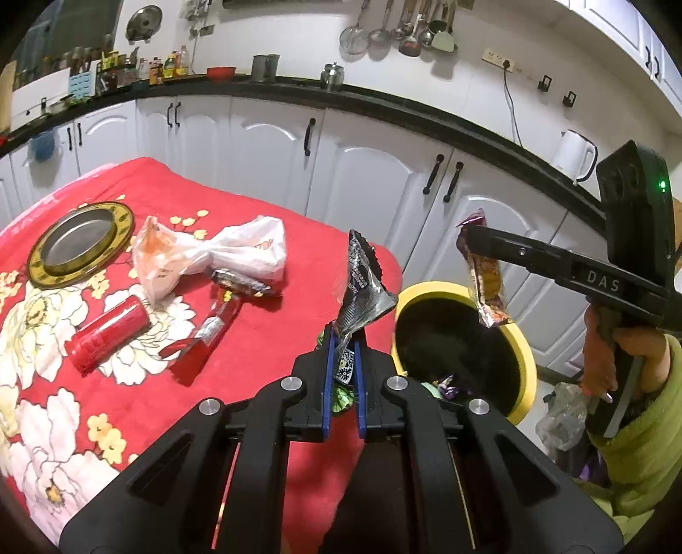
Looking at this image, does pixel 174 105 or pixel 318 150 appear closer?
pixel 318 150

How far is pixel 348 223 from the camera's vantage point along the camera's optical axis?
0.872 m

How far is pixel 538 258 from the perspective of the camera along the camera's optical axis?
0.119m

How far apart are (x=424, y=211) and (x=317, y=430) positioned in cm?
75.9

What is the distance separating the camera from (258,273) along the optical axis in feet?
0.818

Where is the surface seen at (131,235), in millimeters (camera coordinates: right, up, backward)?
(-278, 47, -265)

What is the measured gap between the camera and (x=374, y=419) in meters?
0.066

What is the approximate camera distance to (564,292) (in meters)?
0.654

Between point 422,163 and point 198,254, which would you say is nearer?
point 198,254

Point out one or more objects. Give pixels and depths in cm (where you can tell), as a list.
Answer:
- dark wrapper (239, 281): 23.5 cm
- gold-rimmed tray (81, 243)
- red-covered worktop (256, 350): 21.0 cm
- bin (527, 354): 34.0 cm
- black-and-silver wrapper (362, 290): 10.8 cm
- crumpled plastic bag (222, 252): 24.4 cm

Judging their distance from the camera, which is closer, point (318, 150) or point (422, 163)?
point (422, 163)

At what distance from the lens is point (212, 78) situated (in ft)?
2.645

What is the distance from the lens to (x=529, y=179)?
540mm

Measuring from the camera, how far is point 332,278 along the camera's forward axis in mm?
300

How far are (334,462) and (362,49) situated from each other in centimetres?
143.7

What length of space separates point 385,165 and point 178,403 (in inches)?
29.01

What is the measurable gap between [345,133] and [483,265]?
68.1 centimetres

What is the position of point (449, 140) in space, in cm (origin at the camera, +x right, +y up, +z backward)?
(28.8, 34.5, -58.9)
